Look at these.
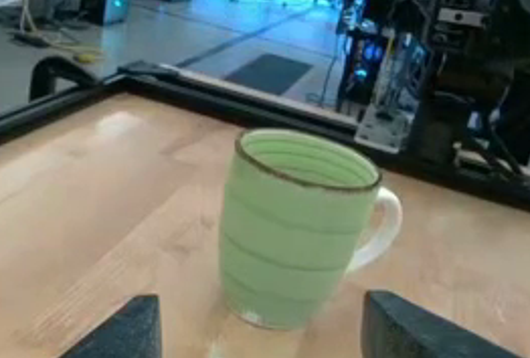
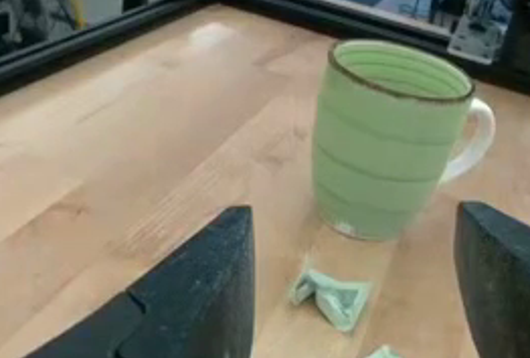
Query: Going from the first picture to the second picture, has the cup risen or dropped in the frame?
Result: risen
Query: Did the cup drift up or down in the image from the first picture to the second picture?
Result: up
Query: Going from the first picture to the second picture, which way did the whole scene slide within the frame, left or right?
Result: right
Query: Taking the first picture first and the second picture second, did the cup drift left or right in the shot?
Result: right
